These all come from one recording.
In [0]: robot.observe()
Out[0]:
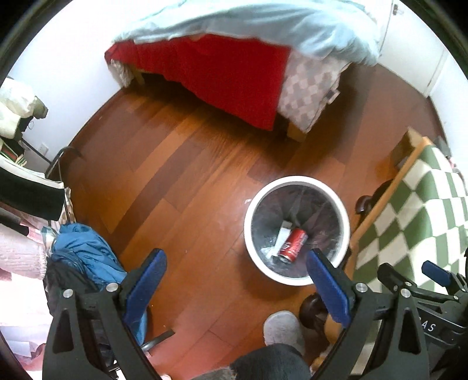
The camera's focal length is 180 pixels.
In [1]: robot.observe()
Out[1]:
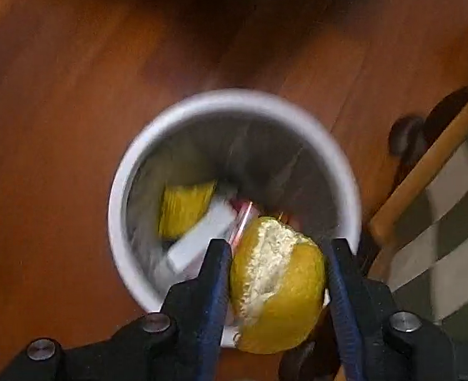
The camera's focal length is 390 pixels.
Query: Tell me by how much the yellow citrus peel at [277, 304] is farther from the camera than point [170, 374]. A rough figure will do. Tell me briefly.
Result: That's about 3 centimetres.
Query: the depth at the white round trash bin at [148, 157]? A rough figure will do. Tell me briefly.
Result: Close to 39 centimetres.
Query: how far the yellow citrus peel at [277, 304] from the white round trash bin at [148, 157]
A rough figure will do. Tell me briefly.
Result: They're about 31 centimetres apart.
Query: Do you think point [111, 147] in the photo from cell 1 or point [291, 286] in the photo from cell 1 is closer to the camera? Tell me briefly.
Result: Point [291, 286] in the photo from cell 1 is closest.
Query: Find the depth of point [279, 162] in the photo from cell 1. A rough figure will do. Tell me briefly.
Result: Somewhere near 47 centimetres.
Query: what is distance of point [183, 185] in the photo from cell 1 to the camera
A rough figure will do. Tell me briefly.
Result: Approximately 54 centimetres.
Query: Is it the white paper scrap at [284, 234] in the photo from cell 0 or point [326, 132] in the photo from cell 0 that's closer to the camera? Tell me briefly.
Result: The white paper scrap at [284, 234] in the photo from cell 0 is the nearer one.
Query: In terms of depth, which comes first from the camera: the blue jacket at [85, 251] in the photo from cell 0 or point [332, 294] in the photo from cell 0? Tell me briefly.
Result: It's point [332, 294] in the photo from cell 0.
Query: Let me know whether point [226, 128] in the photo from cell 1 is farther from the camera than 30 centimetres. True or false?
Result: true
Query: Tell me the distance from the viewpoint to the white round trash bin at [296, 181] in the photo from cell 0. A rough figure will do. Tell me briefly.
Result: Depth: 41 centimetres.
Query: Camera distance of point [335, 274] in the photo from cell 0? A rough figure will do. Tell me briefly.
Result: It's roughly 8 centimetres from the lens.
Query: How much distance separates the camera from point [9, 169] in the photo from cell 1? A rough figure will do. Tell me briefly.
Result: I'd estimate 62 centimetres.
